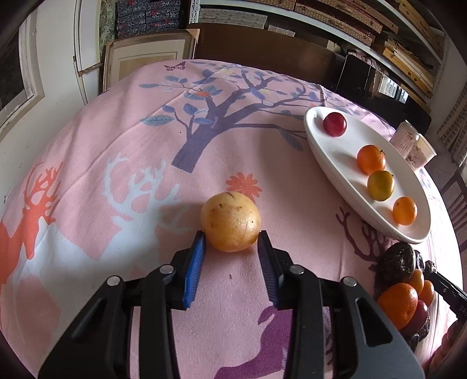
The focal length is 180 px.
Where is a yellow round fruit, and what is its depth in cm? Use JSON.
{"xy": [230, 221], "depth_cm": 10.3}
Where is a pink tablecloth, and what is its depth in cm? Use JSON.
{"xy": [116, 163], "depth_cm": 14.9}
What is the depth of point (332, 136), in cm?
23.6
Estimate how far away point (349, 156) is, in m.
0.215
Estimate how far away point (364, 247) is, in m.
0.136
